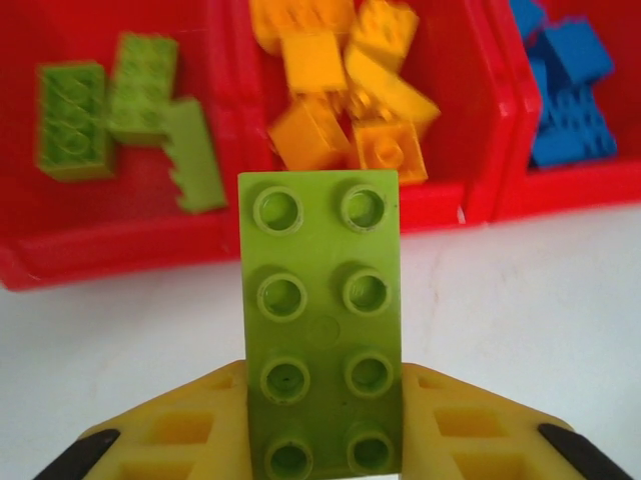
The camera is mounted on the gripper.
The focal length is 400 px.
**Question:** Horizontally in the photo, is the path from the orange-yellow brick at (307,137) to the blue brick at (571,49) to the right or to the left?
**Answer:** right

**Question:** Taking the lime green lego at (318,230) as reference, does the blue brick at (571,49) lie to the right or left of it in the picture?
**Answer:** right

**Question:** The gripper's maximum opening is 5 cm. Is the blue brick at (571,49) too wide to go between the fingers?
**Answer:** No

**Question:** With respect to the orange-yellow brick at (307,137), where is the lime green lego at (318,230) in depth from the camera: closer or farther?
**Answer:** closer

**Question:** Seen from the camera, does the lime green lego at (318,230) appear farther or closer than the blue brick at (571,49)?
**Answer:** closer

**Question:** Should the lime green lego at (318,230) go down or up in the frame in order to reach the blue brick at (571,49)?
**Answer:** up

